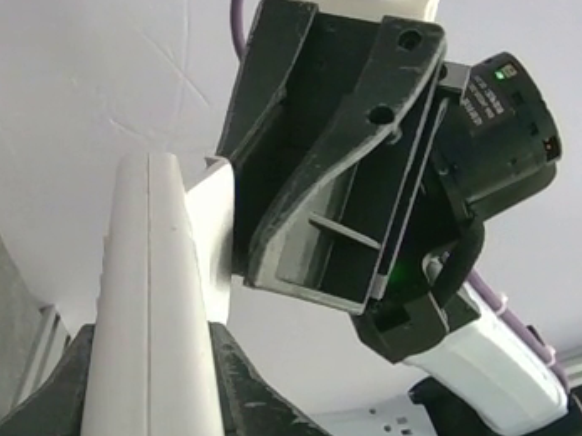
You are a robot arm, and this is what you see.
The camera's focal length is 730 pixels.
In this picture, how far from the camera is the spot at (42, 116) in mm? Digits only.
726
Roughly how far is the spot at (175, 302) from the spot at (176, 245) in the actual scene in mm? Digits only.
20
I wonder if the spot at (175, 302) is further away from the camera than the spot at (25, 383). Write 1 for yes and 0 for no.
0
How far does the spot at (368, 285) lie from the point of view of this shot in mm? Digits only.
252
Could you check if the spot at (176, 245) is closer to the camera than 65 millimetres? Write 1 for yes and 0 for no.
0
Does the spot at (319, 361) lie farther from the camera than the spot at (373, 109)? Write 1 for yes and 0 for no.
1
